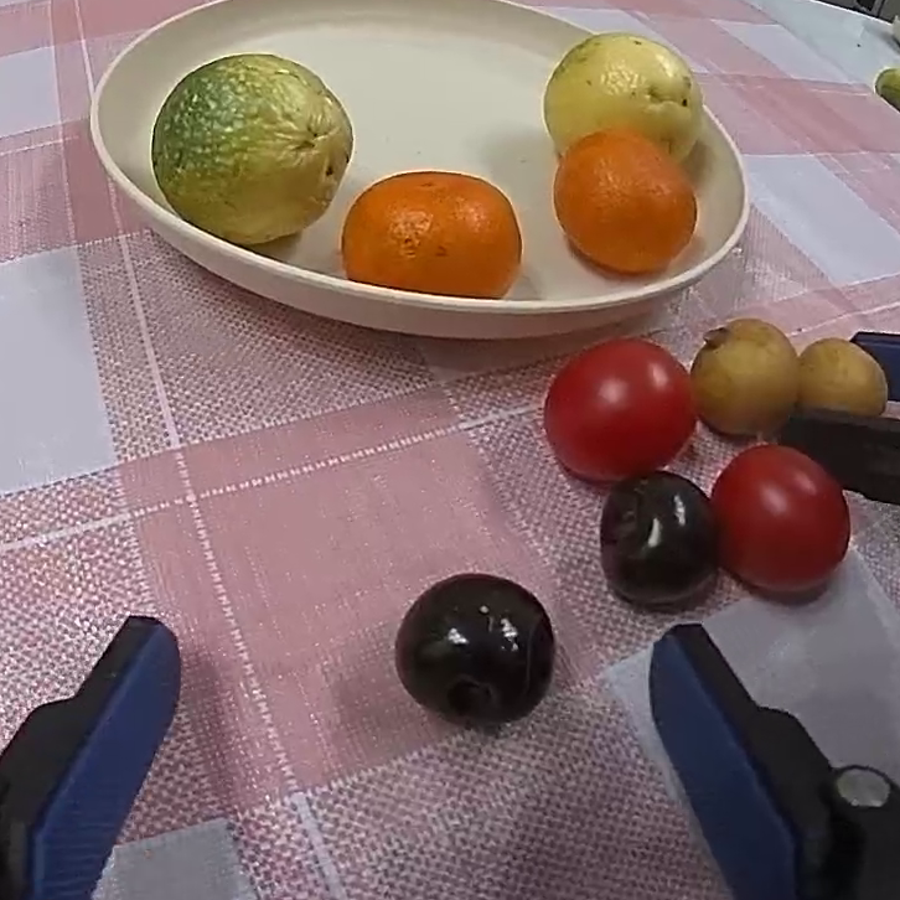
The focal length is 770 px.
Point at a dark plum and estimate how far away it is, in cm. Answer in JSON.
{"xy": [476, 647], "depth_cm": 11.2}
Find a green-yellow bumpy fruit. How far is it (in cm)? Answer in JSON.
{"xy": [254, 149], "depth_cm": 15.4}
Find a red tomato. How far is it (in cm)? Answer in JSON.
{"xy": [777, 517], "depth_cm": 13.2}
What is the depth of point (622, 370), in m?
0.141
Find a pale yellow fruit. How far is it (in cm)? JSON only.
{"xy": [621, 91], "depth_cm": 19.2}
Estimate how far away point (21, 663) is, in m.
0.117
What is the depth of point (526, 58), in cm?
26.6
